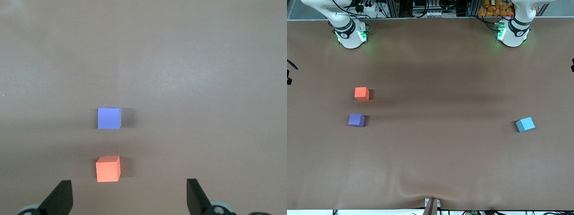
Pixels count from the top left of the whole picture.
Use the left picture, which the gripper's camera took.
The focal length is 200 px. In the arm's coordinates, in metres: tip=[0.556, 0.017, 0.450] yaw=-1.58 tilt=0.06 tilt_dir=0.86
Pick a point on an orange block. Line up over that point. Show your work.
Orange block: at (108, 169)
Where the gripper would land: (144, 119)
Error right in the image ≈ -0.106 m
Error up in the image ≈ -0.139 m
Image right, in the arm's axes = (cos(yaw), sin(yaw)) = (cos(-1.58), sin(-1.58)) = (-0.009, -1.000)
Image up, in the arm's axes = (-sin(yaw), cos(yaw)) = (1.000, -0.009)
Move = error right × image right + error up × image up = -0.106 × (-0.009, -1.000) + (-0.139) × (1.000, -0.009) = (-0.138, 0.107) m
Goal = tip + move = (0.556, 0.017) + (-0.138, 0.107) = (0.418, 0.124) m
Distance to move = √((-0.138)² + 0.107²) = 0.175 m
Already lined up (within 0.02 m)? 0.175 ≥ 0.02, so no
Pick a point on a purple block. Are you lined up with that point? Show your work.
Purple block: at (109, 118)
Where the gripper would land: (144, 119)
Error right in the image ≈ -0.096 m
Error up in the image ≈ 0.012 m
Image right, in the arm's axes = (cos(yaw), sin(yaw)) = (cos(-1.58), sin(-1.58)) = (-0.009, -1.000)
Image up, in the arm's axes = (-sin(yaw), cos(yaw)) = (1.000, -0.009)
Move = error right × image right + error up × image up = -0.096 × (-0.009, -1.000) + 0.012 × (1.000, -0.009) = (0.013, 0.096) m
Goal = tip + move = (0.556, 0.017) + (0.013, 0.096) = (0.569, 0.113) m
Distance to move = √(0.013² + 0.096²) = 0.097 m
Lined up (within 0.02 m)? 0.097 ≥ 0.02, so no
